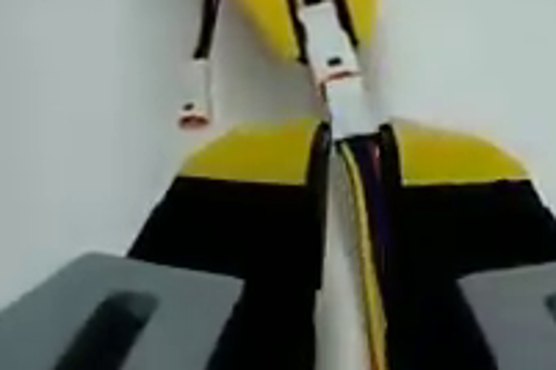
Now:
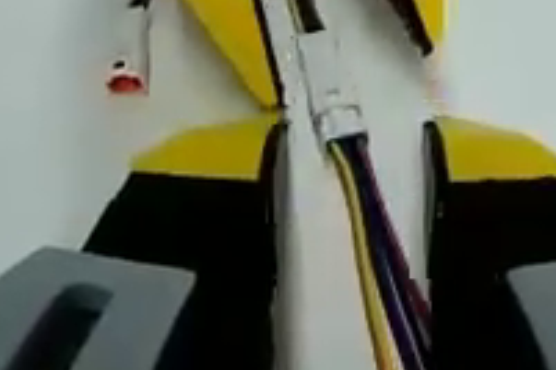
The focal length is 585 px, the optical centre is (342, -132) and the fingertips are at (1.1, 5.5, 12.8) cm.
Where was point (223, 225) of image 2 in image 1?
[271, 231]
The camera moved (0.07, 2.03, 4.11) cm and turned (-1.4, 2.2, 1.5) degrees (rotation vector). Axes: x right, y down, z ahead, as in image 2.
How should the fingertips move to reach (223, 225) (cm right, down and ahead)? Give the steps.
Same point in image 1: (271, 231)
Lens distortion: too large to triangulate
Depth ≈ 7.3 cm
Right of the camera ≈ -1.7 cm
Down from the camera ≈ 5.3 cm
From the fingertips = (right, down, depth) − fingertips = (-1.7, 5.3, 7.3) − (1.1, 5.5, 12.8) = (-2.8, -0.2, -5.5) cm
If I closed now, would that point be between the fingertips? no
